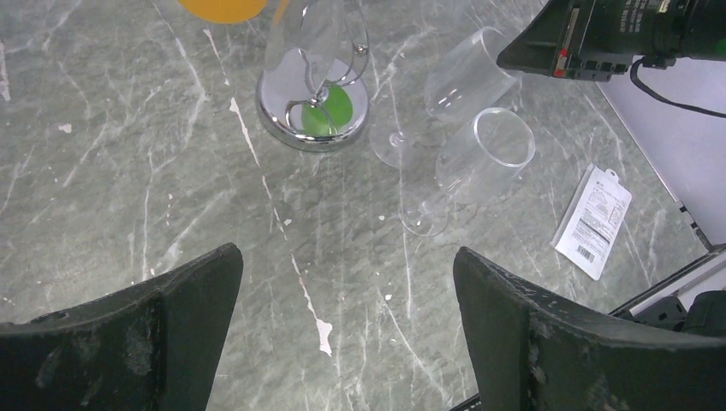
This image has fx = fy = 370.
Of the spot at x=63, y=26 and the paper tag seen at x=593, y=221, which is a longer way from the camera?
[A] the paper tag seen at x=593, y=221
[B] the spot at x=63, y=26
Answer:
[A]
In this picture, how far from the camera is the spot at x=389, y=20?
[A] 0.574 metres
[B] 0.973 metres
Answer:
[A]
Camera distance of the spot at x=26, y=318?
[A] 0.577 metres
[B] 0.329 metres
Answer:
[B]
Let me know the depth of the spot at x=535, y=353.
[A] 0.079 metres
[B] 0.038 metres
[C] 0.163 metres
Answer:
[A]
